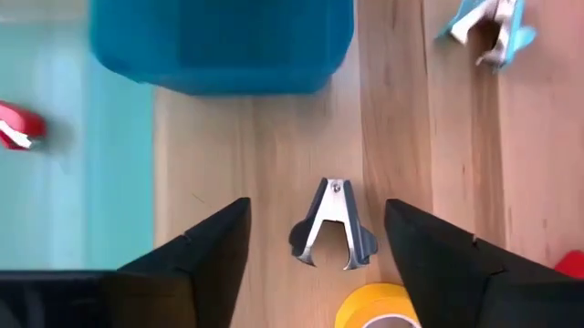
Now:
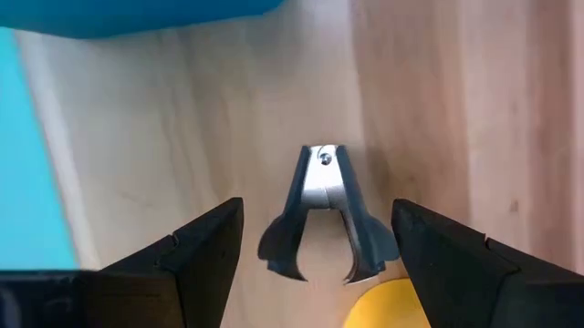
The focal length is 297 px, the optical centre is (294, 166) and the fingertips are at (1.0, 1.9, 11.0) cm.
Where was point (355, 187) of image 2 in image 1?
[354, 207]
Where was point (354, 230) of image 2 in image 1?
[351, 235]
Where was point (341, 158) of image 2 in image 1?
[347, 188]
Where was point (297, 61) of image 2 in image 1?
[326, 125]
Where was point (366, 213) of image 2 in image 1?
[359, 225]
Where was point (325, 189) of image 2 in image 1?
[334, 207]
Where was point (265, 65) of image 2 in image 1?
[305, 125]
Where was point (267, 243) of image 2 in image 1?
[294, 235]
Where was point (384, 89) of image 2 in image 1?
[379, 149]
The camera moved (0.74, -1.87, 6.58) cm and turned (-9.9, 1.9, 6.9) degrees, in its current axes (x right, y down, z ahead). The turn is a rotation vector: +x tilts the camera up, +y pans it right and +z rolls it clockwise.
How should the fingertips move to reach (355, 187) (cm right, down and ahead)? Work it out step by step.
In image 1: (354, 207)
Lens distortion: small
With the camera's turn undone = (354, 207) rotated by (9.9, -1.9, -6.9) degrees = (345, 149)
Disparity in y = 149 − 187 = -38 px
Pixels from centre = 149 − 166 = -17 px
Depth = (focal length × move down − pixels from centre × move ahead) ÷ disparity = (297 × (-1.87) − (-17) × 6.58) ÷ (-38) = (-555.39 − (-111.86)) ÷ (-38) = -443.53 ÷ (-38) = 11.7 cm
Right of the camera = (x − centre x) × depth ÷ focal length = (355 − 294) × 11.7 ÷ 297 = 2.4 cm
Down from the camera = (y − centre y) × depth ÷ focal length = (187 − 166) × 11.7 ÷ 297 = 0.8 cm
From the fingertips = (right, down, depth) − fingertips = (2.4, 0.8, 11.7) − (1.0, 1.9, 11.0) = (1.4, -1.1, 0.7) cm
Between the fingers? maybe
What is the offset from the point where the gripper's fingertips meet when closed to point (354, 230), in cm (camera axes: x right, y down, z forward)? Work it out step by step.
In image 1: (351, 235)
Lens distortion: small
With the camera's turn undone = (351, 235) rotated by (9.9, -1.9, -6.9) degrees = (344, 176)
Disparity in y = 176 − 230 = -54 px
Pixels from centre = 176 − 166 = 10 px
Depth = (focal length × move down − pixels from centre × move ahead) ÷ disparity = (297 × (-1.87) − 10 × 6.58) ÷ (-54) = (-555.39 − 65.8) ÷ (-54) = -621.19 ÷ (-54) = 11.5 cm
Right of the camera = (x − centre x) × depth ÷ focal length = (354 − 294) × 11.5 ÷ 297 = 2.3 cm
Down from the camera = (y − centre y) × depth ÷ focal length = (230 − 166) × 11.5 ÷ 297 = 2.5 cm
From the fingertips = (right, down, depth) − fingertips = (2.3, 2.5, 11.5) − (1.0, 1.9, 11.0) = (1.3, 0.6, 0.5) cm
Between the fingers? yes
